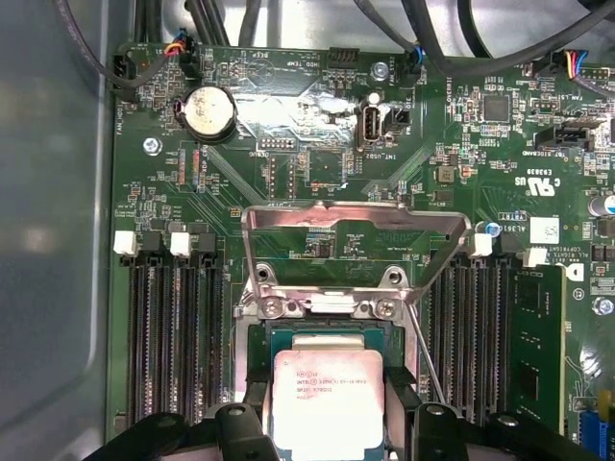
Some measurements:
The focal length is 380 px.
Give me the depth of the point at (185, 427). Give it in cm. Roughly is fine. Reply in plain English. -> It's 10 cm away.
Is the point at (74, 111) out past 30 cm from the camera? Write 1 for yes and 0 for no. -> 0
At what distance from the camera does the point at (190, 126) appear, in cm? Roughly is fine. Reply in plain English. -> It's about 15 cm away.
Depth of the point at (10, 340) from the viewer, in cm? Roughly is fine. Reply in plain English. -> 11 cm or so.
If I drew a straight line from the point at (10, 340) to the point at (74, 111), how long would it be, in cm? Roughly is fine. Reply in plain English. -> 8 cm or so.
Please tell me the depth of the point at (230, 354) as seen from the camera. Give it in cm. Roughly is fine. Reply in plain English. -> Estimated at 16 cm.
